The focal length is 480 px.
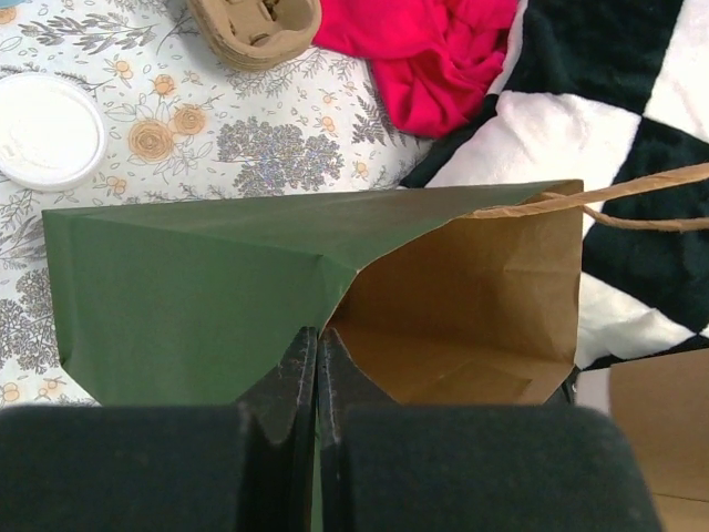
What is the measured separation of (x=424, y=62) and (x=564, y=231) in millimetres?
327

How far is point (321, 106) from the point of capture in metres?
0.503

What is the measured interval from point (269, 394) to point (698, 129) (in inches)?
19.67

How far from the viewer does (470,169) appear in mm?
461

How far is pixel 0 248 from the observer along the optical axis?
374 mm

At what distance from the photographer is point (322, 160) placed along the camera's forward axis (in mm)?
500

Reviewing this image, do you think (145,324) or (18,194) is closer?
(145,324)

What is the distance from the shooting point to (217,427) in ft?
0.109

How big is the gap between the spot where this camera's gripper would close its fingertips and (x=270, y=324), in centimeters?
1.9

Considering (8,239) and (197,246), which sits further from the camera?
(8,239)

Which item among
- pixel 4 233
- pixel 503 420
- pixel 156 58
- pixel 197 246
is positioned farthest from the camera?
pixel 156 58

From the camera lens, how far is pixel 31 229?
38.5cm

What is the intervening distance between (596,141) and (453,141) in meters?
0.138

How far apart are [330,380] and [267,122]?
0.425 m

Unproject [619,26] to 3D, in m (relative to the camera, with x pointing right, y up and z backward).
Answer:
(0.252, 0.228, -0.466)

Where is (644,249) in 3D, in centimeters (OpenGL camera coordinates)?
(26.3, 1.5, -44.5)

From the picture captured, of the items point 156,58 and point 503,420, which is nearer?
point 503,420

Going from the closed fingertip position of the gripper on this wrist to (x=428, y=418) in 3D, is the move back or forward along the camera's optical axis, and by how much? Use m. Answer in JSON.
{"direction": "back", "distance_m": 0.114}

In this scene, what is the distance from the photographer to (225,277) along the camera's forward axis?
171 millimetres

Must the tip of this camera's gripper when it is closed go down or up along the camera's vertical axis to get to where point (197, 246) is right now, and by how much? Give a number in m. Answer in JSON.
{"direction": "up", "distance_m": 0.028}

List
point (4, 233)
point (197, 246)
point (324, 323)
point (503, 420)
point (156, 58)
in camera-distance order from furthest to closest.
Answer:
1. point (156, 58)
2. point (4, 233)
3. point (197, 246)
4. point (324, 323)
5. point (503, 420)

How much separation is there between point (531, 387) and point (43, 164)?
394 millimetres

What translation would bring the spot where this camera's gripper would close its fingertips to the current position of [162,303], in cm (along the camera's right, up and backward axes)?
(-7.5, 0.4, -5.9)

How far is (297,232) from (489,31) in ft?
1.603

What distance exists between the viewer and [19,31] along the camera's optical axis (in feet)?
1.284

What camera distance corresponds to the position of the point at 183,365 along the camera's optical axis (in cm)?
20.3

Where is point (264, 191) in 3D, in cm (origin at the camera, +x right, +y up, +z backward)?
(-9.0, 7.4, -47.1)
